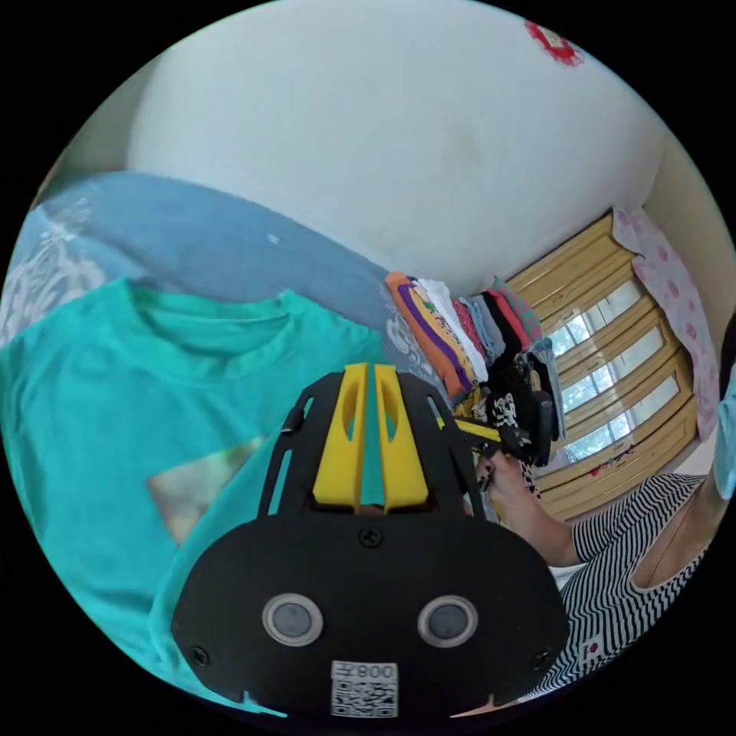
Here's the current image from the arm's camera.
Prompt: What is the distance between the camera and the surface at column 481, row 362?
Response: 0.712 metres

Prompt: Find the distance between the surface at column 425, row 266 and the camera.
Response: 1.003 metres

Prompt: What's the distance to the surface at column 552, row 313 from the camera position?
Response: 1.284 metres

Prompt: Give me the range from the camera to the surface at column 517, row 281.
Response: 1.466 metres

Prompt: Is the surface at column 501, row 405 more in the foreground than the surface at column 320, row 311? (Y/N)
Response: N

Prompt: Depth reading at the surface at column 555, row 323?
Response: 1.278 metres

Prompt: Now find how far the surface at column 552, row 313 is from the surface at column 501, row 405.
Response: 1.267 metres

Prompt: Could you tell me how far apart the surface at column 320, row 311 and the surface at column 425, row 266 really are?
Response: 0.853 metres

